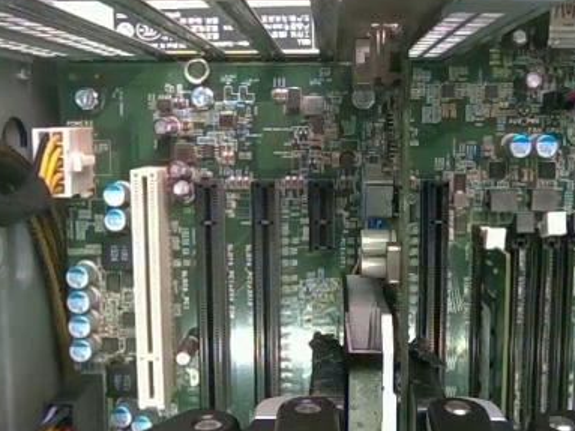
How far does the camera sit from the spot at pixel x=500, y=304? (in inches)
It's roughly 8.4 in from the lens.
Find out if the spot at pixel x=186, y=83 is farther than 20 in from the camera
No.
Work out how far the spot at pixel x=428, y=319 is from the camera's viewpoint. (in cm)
About 21.8 cm.
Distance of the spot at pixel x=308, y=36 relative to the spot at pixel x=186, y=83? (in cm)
I get 6.3 cm.
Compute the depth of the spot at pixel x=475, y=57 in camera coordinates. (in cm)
Somewhere near 20.6 cm.
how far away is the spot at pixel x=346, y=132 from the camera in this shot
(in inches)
Roughly 8.4 in.
